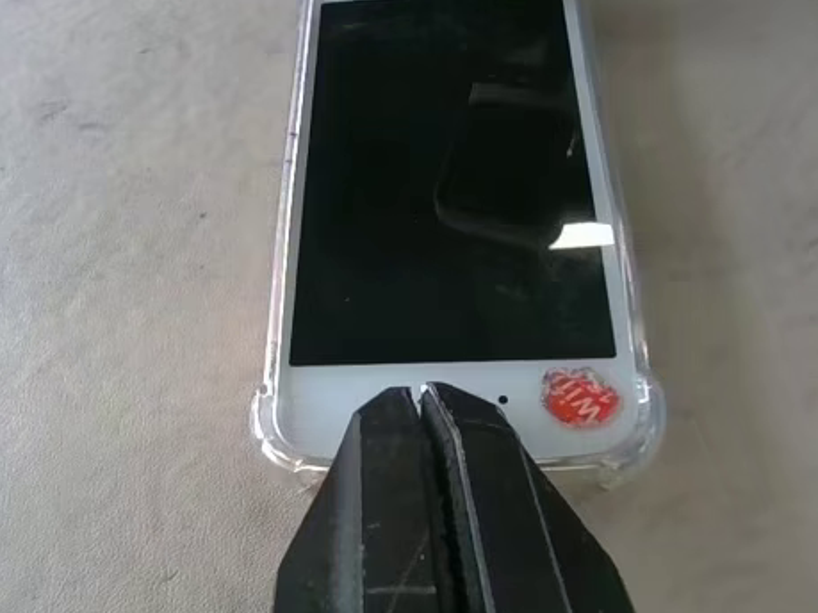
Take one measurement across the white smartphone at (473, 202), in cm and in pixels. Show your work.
True size ≈ 5.8 cm
Endpoints: (283, 204), (619, 202)
Apparent size = √((619 - 283)² + (204 - 202)²) = 336 px
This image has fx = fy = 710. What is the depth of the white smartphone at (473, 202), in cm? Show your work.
Depth = focal length · true size / apparent size = 710 · 5.8 / 336 = 12.3 cm
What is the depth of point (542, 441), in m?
0.101
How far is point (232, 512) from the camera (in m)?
0.109
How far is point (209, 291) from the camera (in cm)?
12.8
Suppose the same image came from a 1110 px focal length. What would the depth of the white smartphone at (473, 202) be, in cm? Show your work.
Depth = focal length · true size / apparent size = 1110 · 5.8 / 336 = 19.2 cm
